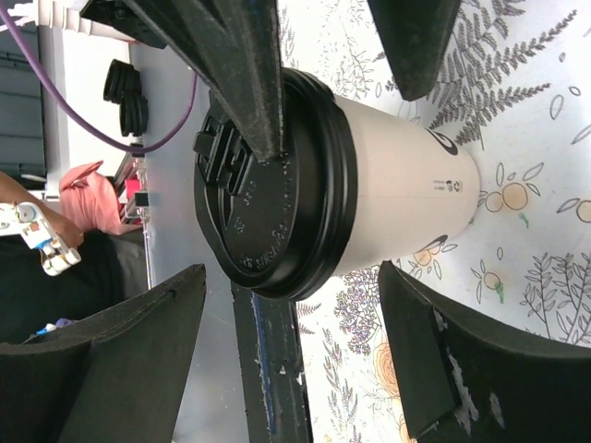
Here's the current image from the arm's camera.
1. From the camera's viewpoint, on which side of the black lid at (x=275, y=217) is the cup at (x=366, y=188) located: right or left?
Right.
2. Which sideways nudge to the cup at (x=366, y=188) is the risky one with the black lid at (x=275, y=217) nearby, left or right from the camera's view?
Left.
